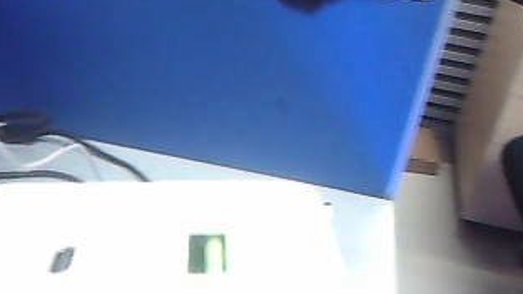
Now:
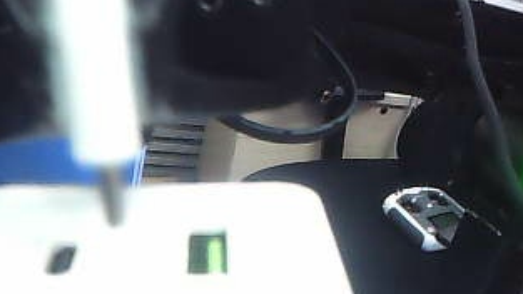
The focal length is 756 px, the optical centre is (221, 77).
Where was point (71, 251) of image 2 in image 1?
on the gripper
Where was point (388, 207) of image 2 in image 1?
out of view
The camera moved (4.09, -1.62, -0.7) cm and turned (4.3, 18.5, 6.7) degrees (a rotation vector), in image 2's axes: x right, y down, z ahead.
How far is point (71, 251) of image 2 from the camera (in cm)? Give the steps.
In image 1: it moves with the camera, so can't triangulate
Depth ~ 8.0 cm
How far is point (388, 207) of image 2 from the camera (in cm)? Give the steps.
In image 1: out of view, so can't triangulate
Depth ~ 158.7 cm
